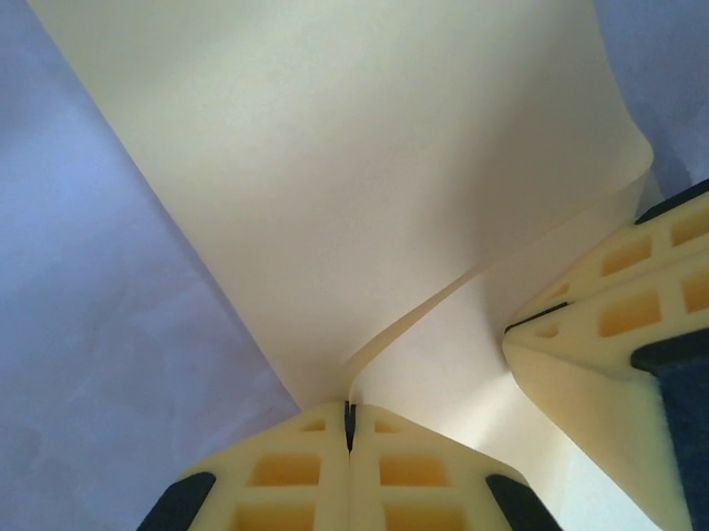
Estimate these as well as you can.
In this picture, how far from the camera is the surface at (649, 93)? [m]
The surface at (649, 93) sits 0.100 m from the camera.
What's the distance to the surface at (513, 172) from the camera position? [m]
The surface at (513, 172) sits 0.096 m from the camera.
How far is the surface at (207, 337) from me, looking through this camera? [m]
Measured from the camera, the surface at (207, 337) is 0.088 m away.
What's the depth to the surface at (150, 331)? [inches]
The surface at (150, 331) has a depth from the camera of 3.4 in.
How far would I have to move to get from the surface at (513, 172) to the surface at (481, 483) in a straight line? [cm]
The segment joining the surface at (513, 172) and the surface at (481, 483) has a length of 6.5 cm.
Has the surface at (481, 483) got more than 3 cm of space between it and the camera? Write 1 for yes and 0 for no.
1
